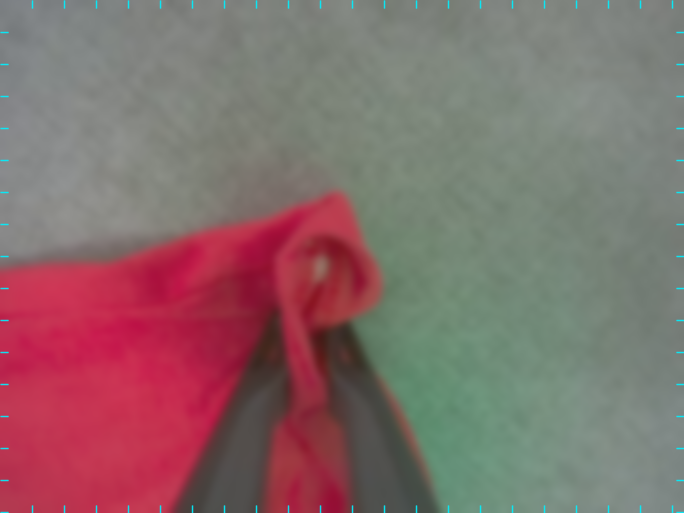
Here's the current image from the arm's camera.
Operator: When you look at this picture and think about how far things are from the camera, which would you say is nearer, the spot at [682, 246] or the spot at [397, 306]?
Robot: The spot at [397, 306]
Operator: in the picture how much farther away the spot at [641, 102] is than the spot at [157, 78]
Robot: 1.2 inches
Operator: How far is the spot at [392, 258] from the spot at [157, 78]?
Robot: 2.6 inches
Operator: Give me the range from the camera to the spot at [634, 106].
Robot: 4.0 inches
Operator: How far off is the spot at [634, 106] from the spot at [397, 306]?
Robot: 3.3 inches
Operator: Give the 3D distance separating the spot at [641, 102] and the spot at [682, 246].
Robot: 1.8 inches
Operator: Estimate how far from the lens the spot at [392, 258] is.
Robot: 3.5 inches
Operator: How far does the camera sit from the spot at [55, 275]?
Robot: 2.8 inches
